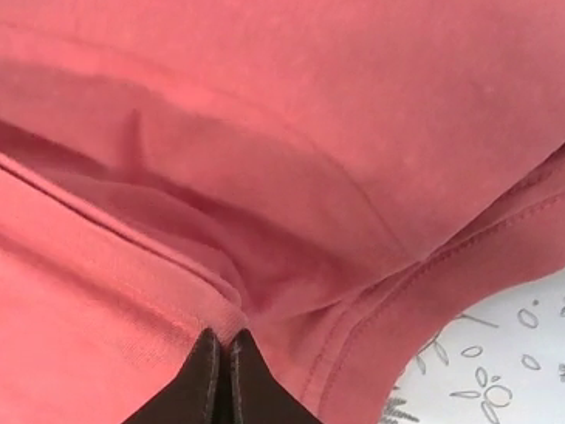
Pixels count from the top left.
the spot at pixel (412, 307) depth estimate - 19.9cm
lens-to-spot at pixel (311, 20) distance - 18.5cm
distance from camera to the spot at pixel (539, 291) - 19.5cm
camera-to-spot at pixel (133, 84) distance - 20.1cm
